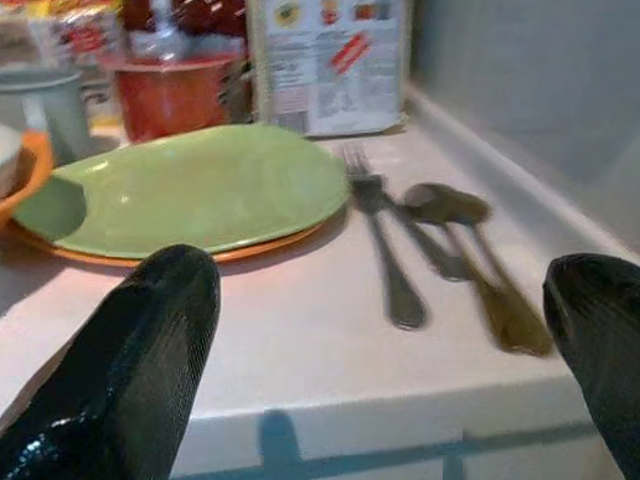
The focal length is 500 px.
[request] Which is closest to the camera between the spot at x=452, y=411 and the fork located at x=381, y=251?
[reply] The spot at x=452, y=411
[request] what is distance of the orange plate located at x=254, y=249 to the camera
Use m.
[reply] 0.281 m
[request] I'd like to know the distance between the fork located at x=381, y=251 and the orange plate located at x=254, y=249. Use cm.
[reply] 8.0 cm
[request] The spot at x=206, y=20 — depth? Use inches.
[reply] 20.6 in
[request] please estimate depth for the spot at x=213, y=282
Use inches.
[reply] 3.9 in
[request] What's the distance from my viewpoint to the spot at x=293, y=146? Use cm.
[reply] 43.4 cm
